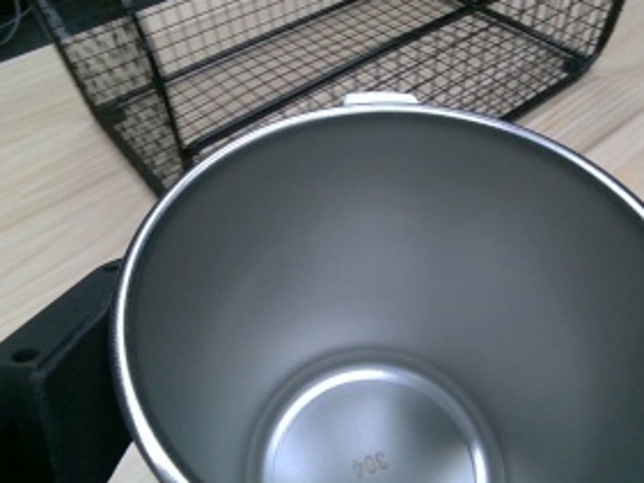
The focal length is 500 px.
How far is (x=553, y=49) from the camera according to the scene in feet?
1.332

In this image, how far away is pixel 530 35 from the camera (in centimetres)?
42.3

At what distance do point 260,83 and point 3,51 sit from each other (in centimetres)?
171.4

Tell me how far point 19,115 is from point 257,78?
18.8 centimetres

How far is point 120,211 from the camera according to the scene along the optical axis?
1.091 feet

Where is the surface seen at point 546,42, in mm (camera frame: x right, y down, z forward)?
(191, -170, 413)

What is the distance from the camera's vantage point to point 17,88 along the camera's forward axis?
0.430 metres

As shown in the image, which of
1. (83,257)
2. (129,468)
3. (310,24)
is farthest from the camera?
(310,24)

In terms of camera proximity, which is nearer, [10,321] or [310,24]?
[10,321]

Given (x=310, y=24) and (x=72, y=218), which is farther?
(x=310, y=24)

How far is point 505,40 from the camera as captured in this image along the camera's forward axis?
41.9 cm

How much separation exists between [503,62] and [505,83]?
0.031m

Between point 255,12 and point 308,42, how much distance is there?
8.2 centimetres

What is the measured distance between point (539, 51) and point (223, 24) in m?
0.286

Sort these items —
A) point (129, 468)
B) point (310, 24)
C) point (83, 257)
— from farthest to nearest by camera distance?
point (310, 24) → point (83, 257) → point (129, 468)

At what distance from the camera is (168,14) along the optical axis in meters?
0.501

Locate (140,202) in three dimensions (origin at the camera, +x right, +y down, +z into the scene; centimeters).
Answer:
(-11.9, -2.6, 33.6)

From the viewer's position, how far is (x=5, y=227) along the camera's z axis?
0.330 metres

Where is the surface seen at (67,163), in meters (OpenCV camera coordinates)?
(-0.180, -0.055, 0.365)

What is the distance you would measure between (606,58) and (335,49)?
22.3 centimetres

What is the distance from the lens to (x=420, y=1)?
0.470m

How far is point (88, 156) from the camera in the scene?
0.368m

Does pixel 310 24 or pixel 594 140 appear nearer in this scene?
pixel 594 140
